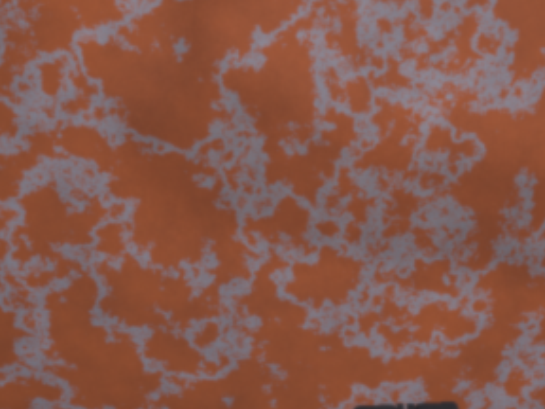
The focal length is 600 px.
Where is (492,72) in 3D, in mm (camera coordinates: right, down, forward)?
(147, -88, 386)

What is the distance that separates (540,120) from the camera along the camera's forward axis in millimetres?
393

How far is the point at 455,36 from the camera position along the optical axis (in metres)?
0.381

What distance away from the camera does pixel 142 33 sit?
397 millimetres

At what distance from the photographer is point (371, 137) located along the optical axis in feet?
1.333

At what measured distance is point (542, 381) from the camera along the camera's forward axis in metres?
0.460

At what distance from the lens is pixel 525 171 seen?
40.6cm

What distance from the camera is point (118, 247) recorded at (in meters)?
0.447

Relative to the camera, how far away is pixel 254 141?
41.4 cm

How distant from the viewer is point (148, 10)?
392 mm

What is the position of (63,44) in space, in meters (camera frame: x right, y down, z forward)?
(-0.132, -0.102, 0.403)

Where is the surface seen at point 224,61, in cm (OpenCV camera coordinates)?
(-3.0, -9.3, 39.8)
